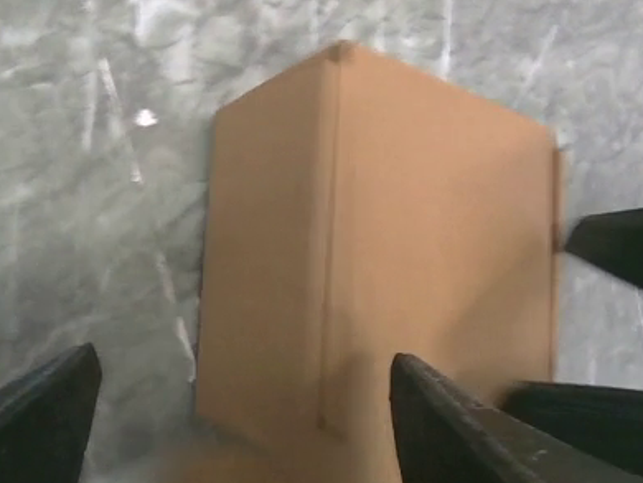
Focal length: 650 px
Along where the gripper points, the separation between its tips and the paper box at 384,267 is 3.3 centimetres.
Laterally, the paper box at 384,267 lies away from the gripper tips by 3.7 centimetres to the right.
